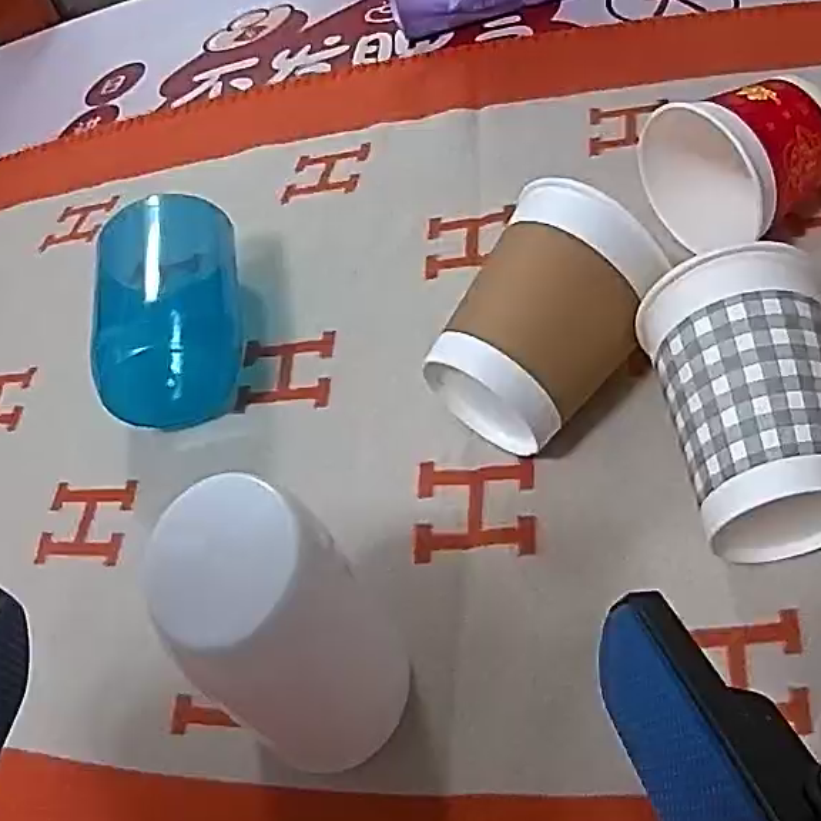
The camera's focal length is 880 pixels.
Prompt: Printed on a clear overhead transparency and flipped over, which side of the red cup seen at (730,164) would the white plastic cup seen at (262,615) show up on, left or right?
Response: Right

Prompt: A gripper starting at the camera moves straight at a fixed speed. Which of the white plastic cup seen at (262,615) or the red cup seen at (730,164) takes more time to reach?
Response: The red cup

Prompt: If someone wrongly assumed the red cup seen at (730,164) and the white plastic cup seen at (262,615) were equally far from the camera, would they underestimate or overestimate how big the red cup seen at (730,164) is compared with the white plastic cup seen at (262,615)?
Response: Underestimate

Prompt: Suppose the brown paper cup seen at (540,325) is to be moved into the red cup seen at (730,164)'s column of the photo. Is the needed shift toward the left?
Response: No

Prompt: If the white plastic cup seen at (262,615) stays put and the brown paper cup seen at (540,325) is nudged so they touch, which way is the brown paper cup seen at (540,325) nudged, left or right, as the camera sees it?
Response: Left

